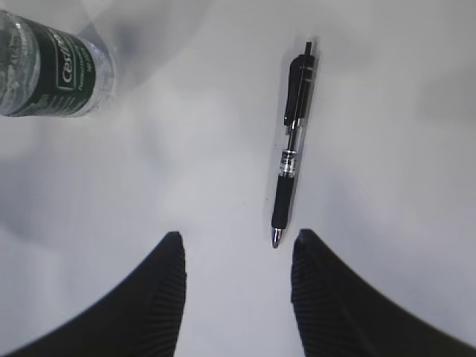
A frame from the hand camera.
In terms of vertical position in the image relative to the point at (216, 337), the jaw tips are further up.
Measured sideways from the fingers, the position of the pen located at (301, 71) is 2 inches to the right.
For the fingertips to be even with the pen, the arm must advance 6 inches.
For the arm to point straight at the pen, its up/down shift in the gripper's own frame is 1 inch up.
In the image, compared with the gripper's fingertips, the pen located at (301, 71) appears higher.
